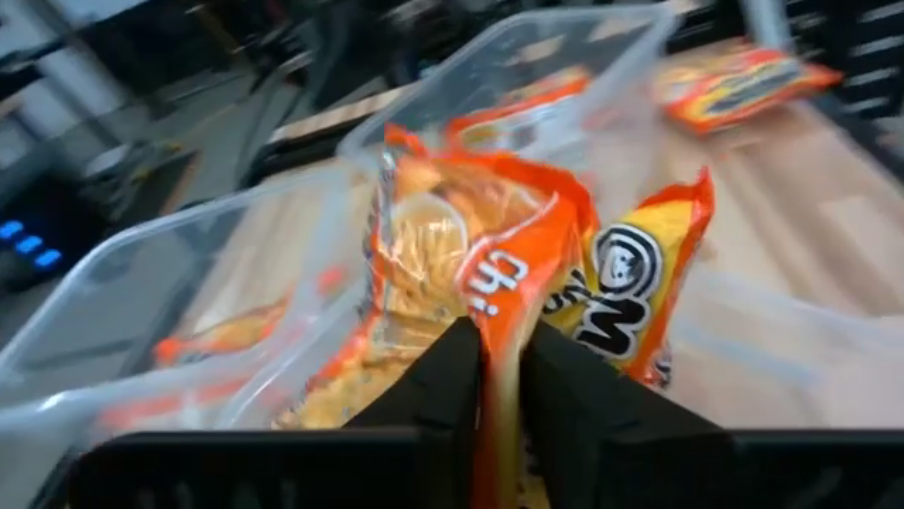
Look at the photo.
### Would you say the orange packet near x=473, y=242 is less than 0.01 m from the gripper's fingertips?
no

